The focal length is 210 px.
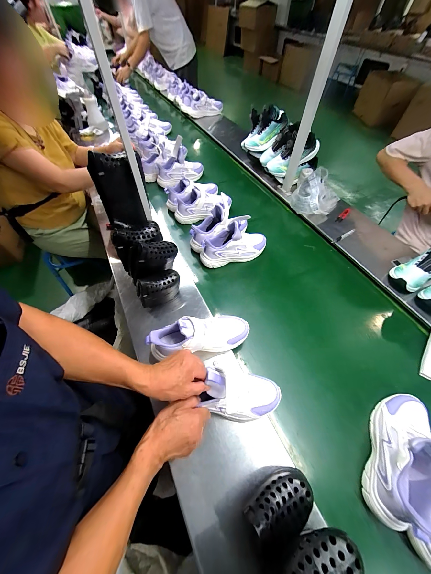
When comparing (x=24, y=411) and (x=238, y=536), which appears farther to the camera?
(x=238, y=536)

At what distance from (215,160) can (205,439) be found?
1.460 m

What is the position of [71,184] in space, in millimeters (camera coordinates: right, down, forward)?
(-558, -396, 804)

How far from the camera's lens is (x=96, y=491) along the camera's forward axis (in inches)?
11.77

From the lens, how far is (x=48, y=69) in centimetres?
97.7

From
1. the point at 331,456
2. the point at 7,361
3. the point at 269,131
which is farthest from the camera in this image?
the point at 269,131

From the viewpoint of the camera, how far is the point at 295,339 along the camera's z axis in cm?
60.7

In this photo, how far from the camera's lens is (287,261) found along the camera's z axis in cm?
79.0

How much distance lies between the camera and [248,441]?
0.466m

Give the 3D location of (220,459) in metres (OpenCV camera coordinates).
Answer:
(0.010, 0.367, 0.443)

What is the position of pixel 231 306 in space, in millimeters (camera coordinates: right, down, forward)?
(52, 61, 669)

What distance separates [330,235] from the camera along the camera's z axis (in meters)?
0.831

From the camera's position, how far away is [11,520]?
0.170 meters

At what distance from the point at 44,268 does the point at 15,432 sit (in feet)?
4.150

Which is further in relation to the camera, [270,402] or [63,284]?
[63,284]

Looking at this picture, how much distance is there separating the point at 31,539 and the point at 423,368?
0.817m

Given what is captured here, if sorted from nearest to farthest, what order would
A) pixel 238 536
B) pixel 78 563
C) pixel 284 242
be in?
pixel 78 563 → pixel 238 536 → pixel 284 242

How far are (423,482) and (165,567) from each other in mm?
869

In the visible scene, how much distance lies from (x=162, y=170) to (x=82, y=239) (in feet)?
1.717

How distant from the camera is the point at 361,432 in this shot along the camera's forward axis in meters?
0.496

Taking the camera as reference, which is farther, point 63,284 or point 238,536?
point 63,284

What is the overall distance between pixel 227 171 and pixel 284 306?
0.969 meters

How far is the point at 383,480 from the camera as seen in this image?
40.3 cm
